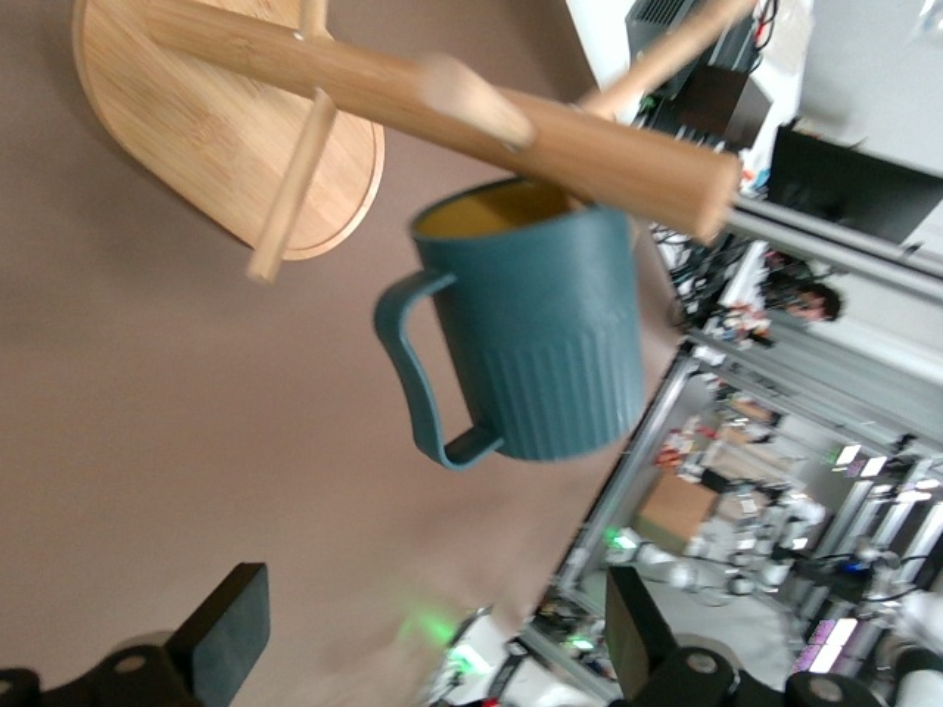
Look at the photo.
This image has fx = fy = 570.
Looking at the image, how far left or right of the fingertips is the cup? Use a full sentence.
The side-to-side move that centers the gripper on the cup is 3.5 cm right.
Q: in the gripper frame, how should the end effector translate to align with the pole? Use a full sentence.
Aligning the claw with the pole in the gripper's frame takes 0.1 cm right and 13.1 cm up.
How far does the TCP still need to travel forward to reach the level of the cup? Use a full sentence.
The approach-axis offset between the TCP and the cup is 3.5 cm.
Depth of the pole from the viewer? Use a full sentence.
Looking through the camera, the pole is about 15.3 cm away.
